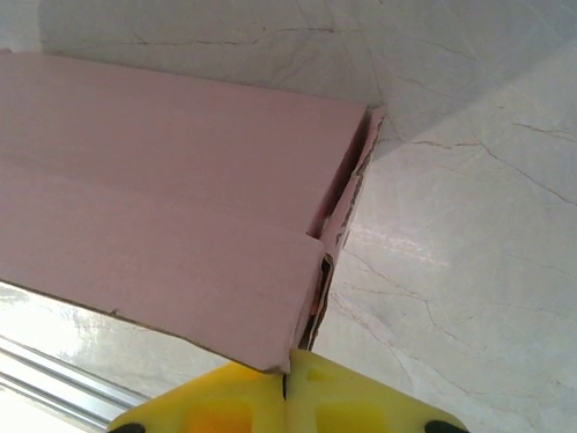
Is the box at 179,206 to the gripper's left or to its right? left
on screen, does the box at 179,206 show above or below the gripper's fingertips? above
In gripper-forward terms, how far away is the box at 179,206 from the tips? 3.2 cm
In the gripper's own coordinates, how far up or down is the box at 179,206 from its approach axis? up 2.2 cm
